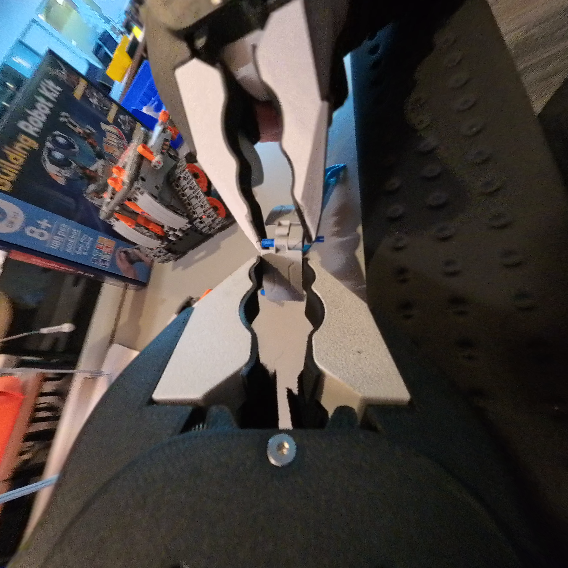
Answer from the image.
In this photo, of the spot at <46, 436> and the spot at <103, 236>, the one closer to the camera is the spot at <103, 236>.
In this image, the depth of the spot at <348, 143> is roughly 23.0 centimetres.
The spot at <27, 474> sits 133.3 centimetres from the camera.
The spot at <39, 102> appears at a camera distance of 34.5 centimetres.
